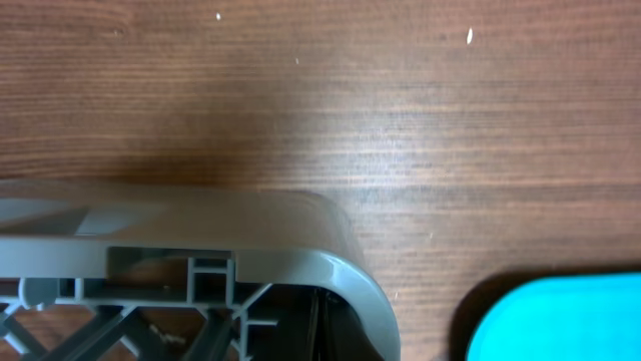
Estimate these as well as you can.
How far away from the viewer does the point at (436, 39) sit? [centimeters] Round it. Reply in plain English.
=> It's about 18 cm away.
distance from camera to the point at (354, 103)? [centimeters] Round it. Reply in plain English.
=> It's roughly 18 cm from the lens.
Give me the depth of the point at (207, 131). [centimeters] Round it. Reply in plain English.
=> Its depth is about 18 cm.
